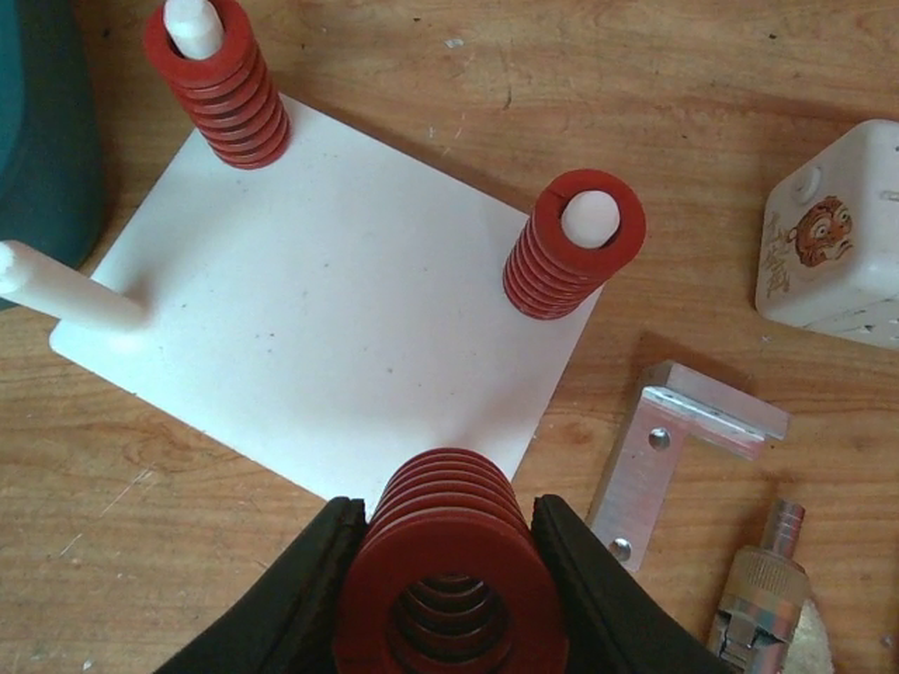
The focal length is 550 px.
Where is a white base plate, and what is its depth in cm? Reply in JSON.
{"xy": [335, 333], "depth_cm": 18.7}
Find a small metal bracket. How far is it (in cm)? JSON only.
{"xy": [681, 403], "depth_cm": 18.8}
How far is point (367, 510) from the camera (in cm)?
17.6
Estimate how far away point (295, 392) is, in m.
0.182
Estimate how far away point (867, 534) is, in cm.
19.5
